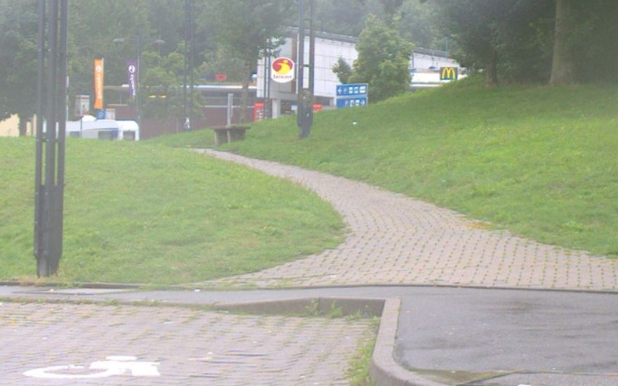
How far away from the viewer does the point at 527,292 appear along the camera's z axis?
20016 millimetres

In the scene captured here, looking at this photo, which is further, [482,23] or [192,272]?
[482,23]

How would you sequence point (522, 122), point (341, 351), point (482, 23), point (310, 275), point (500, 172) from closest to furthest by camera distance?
1. point (341, 351)
2. point (310, 275)
3. point (500, 172)
4. point (522, 122)
5. point (482, 23)

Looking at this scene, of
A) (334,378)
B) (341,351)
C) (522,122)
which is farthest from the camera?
(522,122)

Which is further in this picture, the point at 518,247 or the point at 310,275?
the point at 518,247

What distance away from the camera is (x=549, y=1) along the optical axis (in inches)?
1949

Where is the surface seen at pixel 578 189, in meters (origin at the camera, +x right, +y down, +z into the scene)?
(3.23, -0.04, 29.37)

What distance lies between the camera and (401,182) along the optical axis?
3528cm

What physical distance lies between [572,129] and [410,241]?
11602mm

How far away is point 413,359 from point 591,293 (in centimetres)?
538

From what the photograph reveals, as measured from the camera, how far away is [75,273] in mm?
23128

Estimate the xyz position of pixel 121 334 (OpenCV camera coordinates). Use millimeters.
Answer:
(-1392, 1042, 18139)

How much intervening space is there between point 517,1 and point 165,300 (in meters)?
30.9

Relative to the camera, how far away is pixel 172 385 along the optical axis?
49.2ft

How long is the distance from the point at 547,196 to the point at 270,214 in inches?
168

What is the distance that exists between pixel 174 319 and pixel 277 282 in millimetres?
2846

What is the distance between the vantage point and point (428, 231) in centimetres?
2613

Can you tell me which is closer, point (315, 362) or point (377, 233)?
point (315, 362)

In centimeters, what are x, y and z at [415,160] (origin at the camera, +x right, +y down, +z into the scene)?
(164, -49, 3748)

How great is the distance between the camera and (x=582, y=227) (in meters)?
26.2

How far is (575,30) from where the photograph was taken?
50.3 m

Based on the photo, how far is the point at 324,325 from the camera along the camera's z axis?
61.4 feet

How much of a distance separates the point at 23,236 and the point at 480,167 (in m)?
9.68
